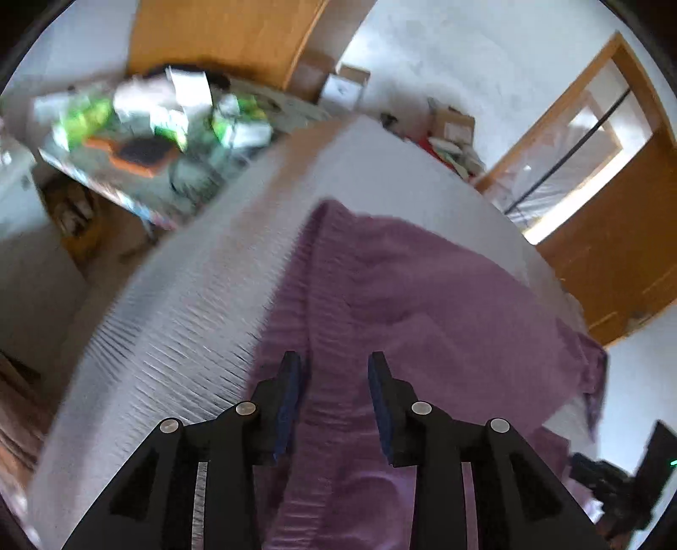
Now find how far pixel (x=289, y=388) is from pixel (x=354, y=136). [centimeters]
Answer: 34.9 cm
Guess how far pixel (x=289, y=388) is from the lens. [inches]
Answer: 3.6 in
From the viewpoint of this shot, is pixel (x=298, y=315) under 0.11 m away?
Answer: nope
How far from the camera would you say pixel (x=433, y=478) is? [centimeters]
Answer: 4.9 cm
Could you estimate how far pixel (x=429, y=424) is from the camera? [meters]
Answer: 0.068 m
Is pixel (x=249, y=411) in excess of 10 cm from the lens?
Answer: nope
